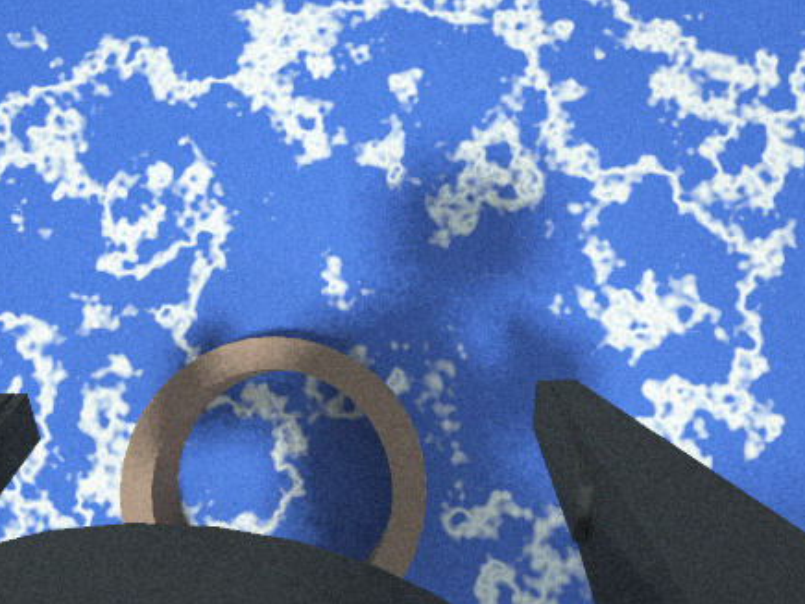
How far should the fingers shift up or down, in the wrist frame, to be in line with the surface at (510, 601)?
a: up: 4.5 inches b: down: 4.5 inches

b: down: 4.5 inches

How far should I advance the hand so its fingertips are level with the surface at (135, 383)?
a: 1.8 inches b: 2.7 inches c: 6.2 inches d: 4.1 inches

d: 4.1 inches

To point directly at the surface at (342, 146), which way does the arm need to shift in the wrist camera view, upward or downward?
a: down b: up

b: up

